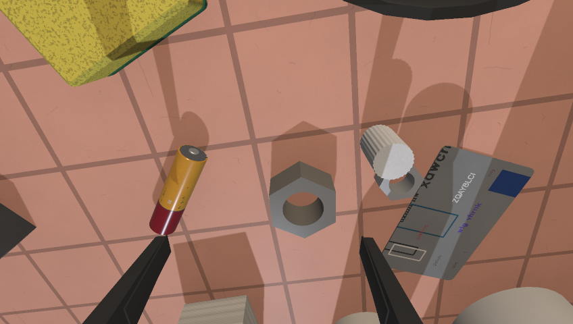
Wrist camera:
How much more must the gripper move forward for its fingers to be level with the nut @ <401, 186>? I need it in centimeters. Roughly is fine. 3 cm
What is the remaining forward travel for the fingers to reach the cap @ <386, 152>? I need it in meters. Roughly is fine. 0.01 m
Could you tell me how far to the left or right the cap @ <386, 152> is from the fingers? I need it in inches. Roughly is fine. Right 2 in
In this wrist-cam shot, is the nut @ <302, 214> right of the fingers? Yes
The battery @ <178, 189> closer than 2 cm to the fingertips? No
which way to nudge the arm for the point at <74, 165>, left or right Left
